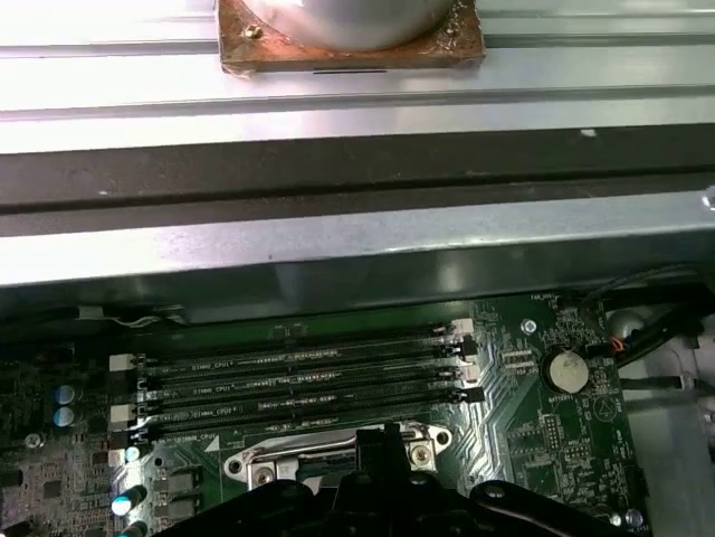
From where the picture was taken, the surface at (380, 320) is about 213 millimetres away.
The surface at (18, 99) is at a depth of 241 millimetres.
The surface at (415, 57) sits 265 millimetres from the camera.
